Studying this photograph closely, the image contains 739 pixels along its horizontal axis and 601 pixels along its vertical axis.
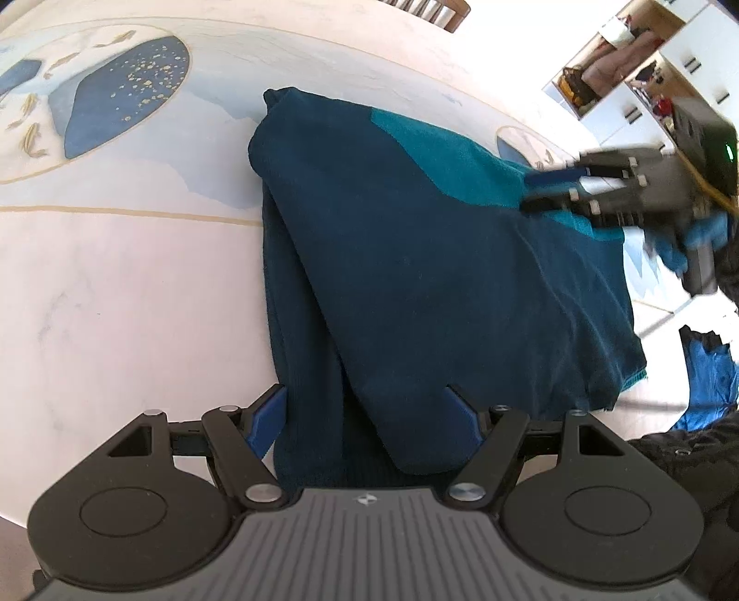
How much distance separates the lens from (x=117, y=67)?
0.609 ft

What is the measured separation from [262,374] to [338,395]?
0.04 meters

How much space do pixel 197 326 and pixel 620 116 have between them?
2.94 metres

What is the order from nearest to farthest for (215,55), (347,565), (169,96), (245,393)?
(347,565) → (245,393) → (169,96) → (215,55)

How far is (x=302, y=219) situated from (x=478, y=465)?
14.5cm

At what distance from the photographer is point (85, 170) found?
0.502ft

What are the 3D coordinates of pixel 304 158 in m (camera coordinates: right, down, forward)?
(-0.037, -0.090, 0.191)

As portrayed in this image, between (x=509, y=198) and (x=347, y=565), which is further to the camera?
(x=509, y=198)

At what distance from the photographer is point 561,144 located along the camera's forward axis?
50.1cm

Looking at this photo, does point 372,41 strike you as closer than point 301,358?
No

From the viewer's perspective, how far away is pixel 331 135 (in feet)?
0.68

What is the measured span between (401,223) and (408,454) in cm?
13.2

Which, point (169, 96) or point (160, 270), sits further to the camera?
point (169, 96)

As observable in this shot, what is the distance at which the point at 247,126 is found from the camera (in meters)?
0.22

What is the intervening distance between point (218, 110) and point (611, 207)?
291 millimetres

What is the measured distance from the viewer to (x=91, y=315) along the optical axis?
0.442 feet

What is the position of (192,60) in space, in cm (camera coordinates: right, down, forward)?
(-15.6, -22.4, 22.2)

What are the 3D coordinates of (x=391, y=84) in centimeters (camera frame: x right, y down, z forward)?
(2.7, -24.6, 32.1)

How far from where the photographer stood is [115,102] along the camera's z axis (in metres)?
0.18

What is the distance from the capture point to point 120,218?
157 mm

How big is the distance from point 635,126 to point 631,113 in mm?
128

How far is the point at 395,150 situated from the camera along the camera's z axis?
0.23 metres

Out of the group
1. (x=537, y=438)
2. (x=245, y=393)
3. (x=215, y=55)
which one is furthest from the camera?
(x=215, y=55)
